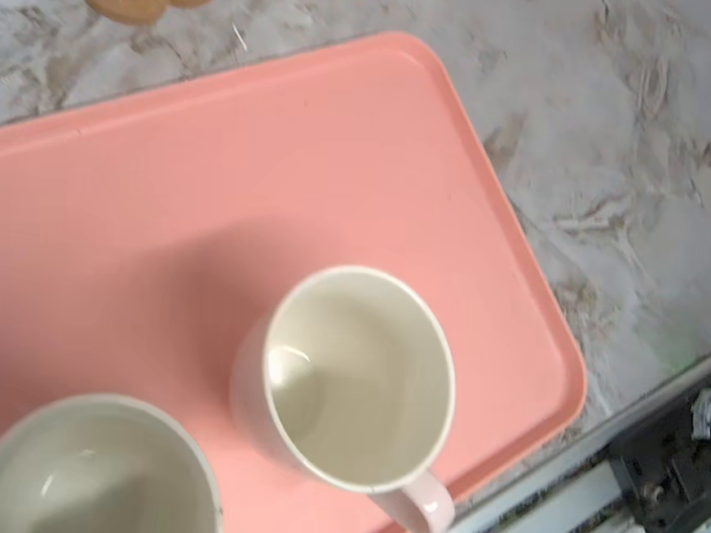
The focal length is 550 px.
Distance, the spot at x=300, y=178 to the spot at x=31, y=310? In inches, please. approximately 6.7 in
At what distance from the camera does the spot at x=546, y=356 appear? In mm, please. approximately 390 mm
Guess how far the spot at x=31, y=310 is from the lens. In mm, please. approximately 251 mm
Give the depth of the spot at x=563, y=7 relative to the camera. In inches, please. approximately 19.6 in
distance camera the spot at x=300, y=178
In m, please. approximately 0.340 m
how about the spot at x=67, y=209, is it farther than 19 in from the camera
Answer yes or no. no
